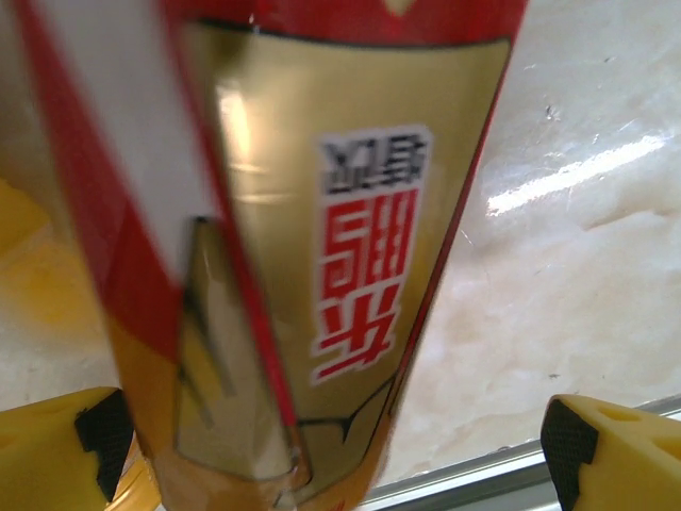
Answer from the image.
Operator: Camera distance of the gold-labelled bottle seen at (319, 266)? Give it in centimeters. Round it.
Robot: around 5 centimeters
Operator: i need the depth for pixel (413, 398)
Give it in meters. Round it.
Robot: around 0.15 meters
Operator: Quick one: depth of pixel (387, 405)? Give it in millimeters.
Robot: around 78 millimeters
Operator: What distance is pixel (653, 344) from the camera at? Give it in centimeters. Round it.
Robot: around 14 centimeters
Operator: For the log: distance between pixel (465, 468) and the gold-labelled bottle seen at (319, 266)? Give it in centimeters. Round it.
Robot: around 16 centimeters
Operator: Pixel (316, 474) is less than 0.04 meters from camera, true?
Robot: no
